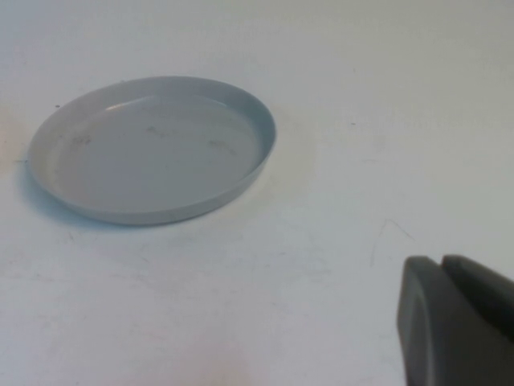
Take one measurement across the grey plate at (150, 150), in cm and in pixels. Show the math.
Real span ≈ 18.8 cm
Edges: (28, 166), (275, 135)
Span in pixels = √((275 - 28)² + (166 - 135)²) = 249 px
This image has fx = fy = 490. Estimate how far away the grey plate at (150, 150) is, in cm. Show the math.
Distance from the camera = focal length × real span / span in pixels = 490 × 18.8 / 249 = 37.0 cm
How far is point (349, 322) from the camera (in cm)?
27.7
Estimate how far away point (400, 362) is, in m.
0.259
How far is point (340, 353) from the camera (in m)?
0.263
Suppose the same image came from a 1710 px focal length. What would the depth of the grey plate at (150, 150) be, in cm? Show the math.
Distance from the camera = focal length × real span / span in pixels = 1710 × 18.8 / 249 = 129.1 cm
